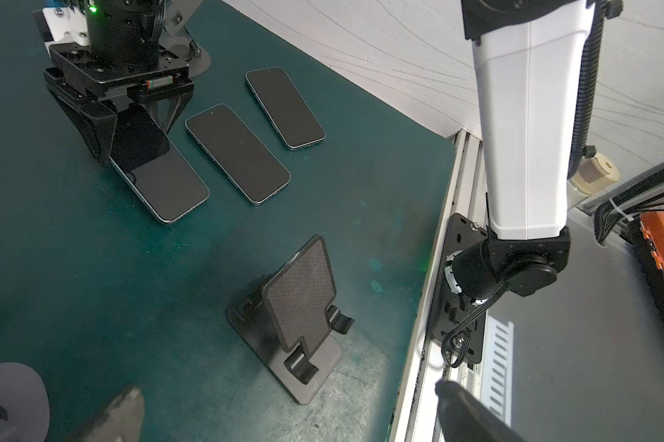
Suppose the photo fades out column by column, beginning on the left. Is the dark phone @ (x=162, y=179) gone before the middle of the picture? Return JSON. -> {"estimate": "yes"}
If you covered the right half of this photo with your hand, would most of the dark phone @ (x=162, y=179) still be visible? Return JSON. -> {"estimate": "yes"}
